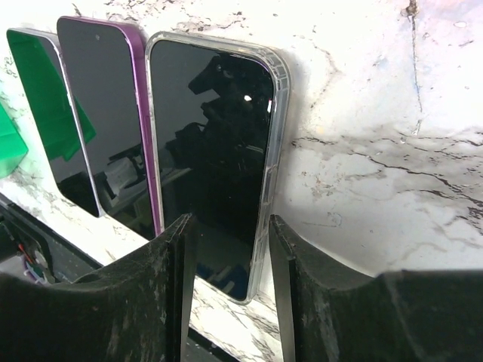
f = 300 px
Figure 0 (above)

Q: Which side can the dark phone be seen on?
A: Left.
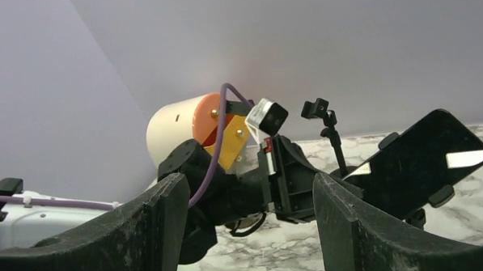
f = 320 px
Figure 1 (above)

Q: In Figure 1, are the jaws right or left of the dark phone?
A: Left.
